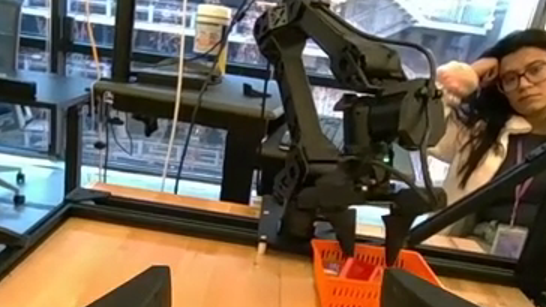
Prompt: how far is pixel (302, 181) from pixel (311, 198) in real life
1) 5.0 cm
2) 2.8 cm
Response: 2

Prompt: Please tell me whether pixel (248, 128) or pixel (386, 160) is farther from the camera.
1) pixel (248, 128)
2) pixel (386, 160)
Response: 1

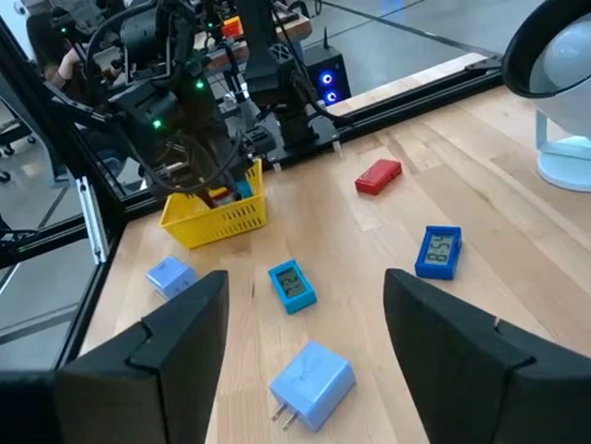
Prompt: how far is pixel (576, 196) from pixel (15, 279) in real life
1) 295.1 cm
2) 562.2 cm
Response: 1

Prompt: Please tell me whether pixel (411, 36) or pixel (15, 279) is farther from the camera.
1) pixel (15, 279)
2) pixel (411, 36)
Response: 2

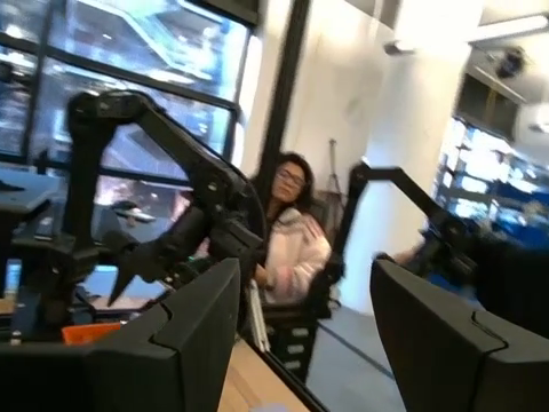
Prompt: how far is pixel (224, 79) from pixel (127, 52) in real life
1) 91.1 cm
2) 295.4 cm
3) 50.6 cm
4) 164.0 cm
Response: 1

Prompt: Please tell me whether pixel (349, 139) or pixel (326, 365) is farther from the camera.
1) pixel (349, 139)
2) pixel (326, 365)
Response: 1

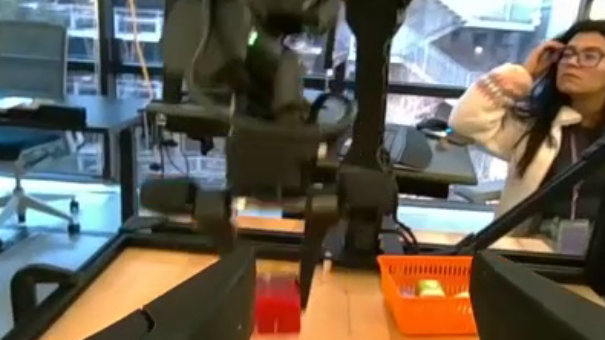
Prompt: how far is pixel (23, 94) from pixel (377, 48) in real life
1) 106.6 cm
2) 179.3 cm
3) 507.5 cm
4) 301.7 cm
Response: 4

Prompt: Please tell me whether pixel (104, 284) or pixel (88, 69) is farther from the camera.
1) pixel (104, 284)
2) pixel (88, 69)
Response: 2

